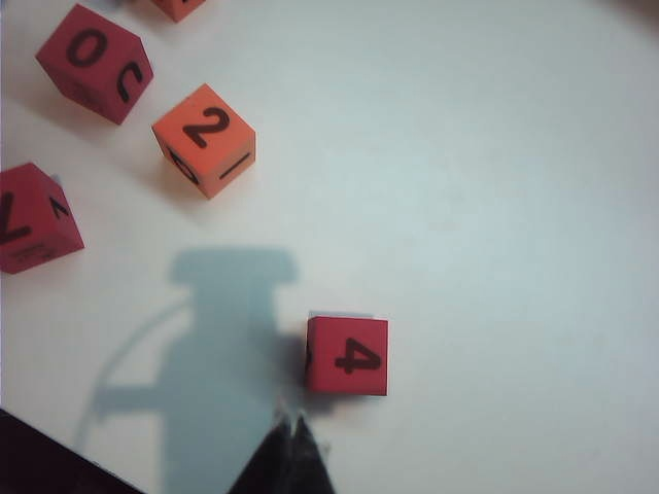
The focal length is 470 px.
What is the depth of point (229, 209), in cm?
37.2
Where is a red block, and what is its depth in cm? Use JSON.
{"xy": [39, 232], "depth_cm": 29.6}
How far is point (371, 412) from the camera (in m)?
0.357
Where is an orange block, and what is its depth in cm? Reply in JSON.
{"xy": [202, 136], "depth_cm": 32.8}
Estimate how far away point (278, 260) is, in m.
0.370
